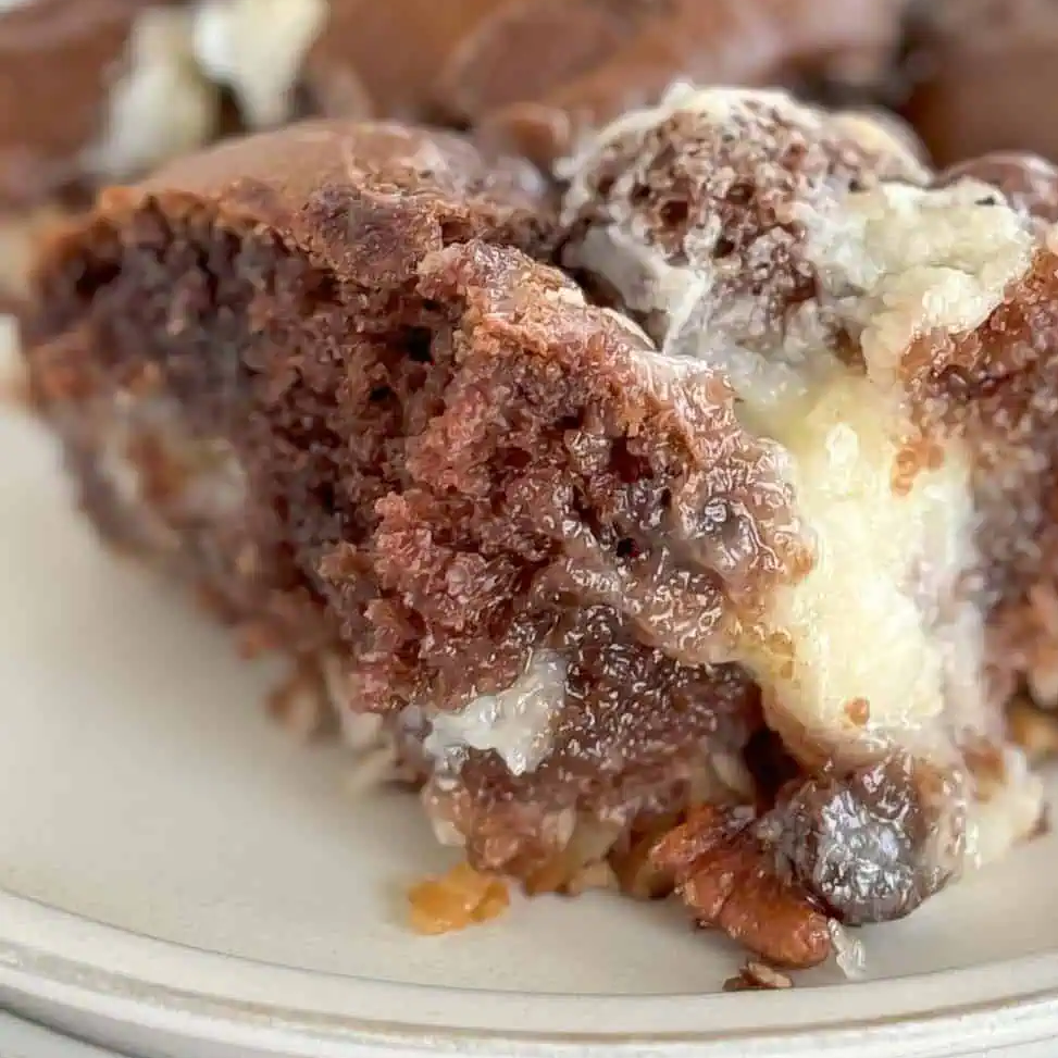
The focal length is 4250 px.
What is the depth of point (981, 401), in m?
0.311
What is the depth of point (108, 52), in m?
0.336
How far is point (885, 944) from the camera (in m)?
0.300
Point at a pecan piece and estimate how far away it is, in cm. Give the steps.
Position in the image: (741, 888)
Endpoints: (674, 828), (821, 959)
Size in the image = √((821 − 674)² + (959 − 828)²) = 197 px
Actual size ≈ 1.4 cm
Distance = focal length × actual size ÷ size in the image = 4250 × 1.4 ÷ 197 = 30.2 cm
